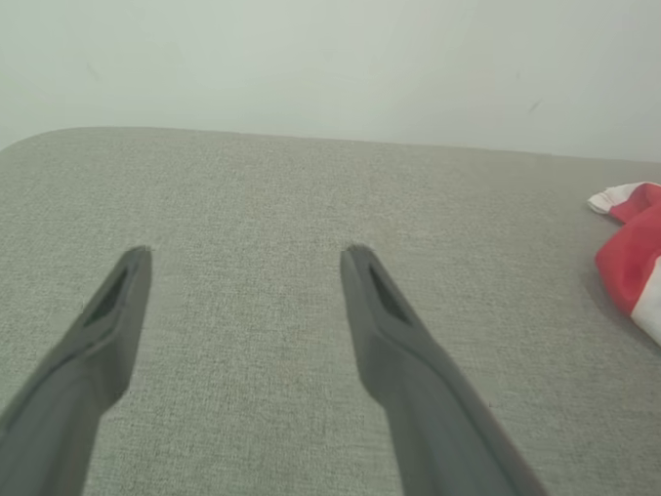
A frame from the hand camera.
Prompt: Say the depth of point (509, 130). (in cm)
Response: ~68.3 centimeters

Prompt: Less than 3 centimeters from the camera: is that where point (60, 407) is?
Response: no

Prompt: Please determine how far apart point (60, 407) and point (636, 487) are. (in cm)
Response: ~25.2 centimeters

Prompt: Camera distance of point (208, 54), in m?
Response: ~0.598 meters

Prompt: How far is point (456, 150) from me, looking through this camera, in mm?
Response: ~496 millimeters

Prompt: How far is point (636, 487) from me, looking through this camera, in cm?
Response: ~22.9 centimeters

